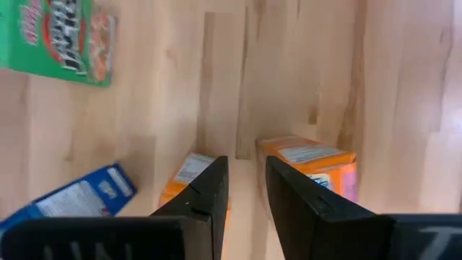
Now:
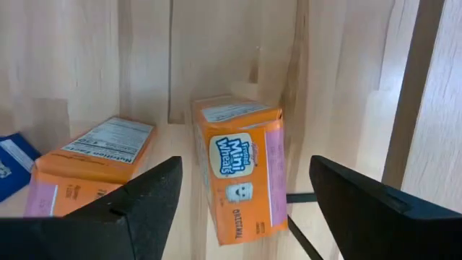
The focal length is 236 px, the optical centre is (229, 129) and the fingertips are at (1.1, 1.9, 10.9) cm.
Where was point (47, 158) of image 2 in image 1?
[168, 187]
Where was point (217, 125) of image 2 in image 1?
[299, 166]
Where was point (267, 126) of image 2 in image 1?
[342, 168]
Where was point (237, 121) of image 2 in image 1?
[316, 163]
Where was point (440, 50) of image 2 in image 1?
out of view
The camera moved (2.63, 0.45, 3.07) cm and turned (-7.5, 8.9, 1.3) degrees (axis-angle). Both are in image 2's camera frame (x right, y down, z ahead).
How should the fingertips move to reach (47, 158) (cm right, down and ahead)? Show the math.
Same point in image 1: (168, 187)
Lens distortion: small
Without the rotation = (168, 187) rotated by (7.5, -8.9, -1.3) degrees = (130, 159)
Disparity in x = 130 - 47 = 83 px
Pixels from centre = 130 - 229 = -99 px
Depth = (focal length * move right - pixels from centre * move ahead) / disparity = (236 * 2.63 - (-99) * 3.07) / 83 = (620.68 - (-303.93)) / 83 = 924.61 / 83 = 11.1 cm
Right of the camera = (x - centre x) * depth / focal length = (47 - 229) * 11.1 / 236 = -8.6 cm
Down from the camera = (y - centre y) * depth / focal length = (158 - 129) * 11.1 / 236 = 1.4 cm
From the fingertips = (right, down, depth) - fingertips = (-8.6, 1.4, 11.1) - (1.1, 1.9, 10.9) = (-9.7, -0.5, 0.2) cm
Between the fingers? no
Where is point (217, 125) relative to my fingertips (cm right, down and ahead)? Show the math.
Same point in image 1: (299, 166)
Lens distortion: small
Without the rotation = (299, 166) rotated by (7.5, -8.9, -1.3) degrees = (260, 133)
Disparity in x = 260 - 217 = 43 px
Pixels from centre = 260 - 229 = 31 px
Depth = (focal length * move right - pixels from centre * move ahead) / disparity = (236 * 2.63 - 31 * 3.07) / 43 = (620.68 - 95.17) / 43 = 525.51 / 43 = 12.2 cm
Right of the camera = (x - centre x) * depth / focal length = (217 - 229) * 12.2 / 236 = -0.6 cm
Down from the camera = (y - centre y) * depth / focal length = (125 - 129) * 12.2 / 236 = -0.2 cm
From the fingertips = (right, down, depth) - fingertips = (-0.6, -0.2, 12.2) - (1.1, 1.9, 10.9) = (-1.7, -2.1, 1.3) cm
Between the fingers? no
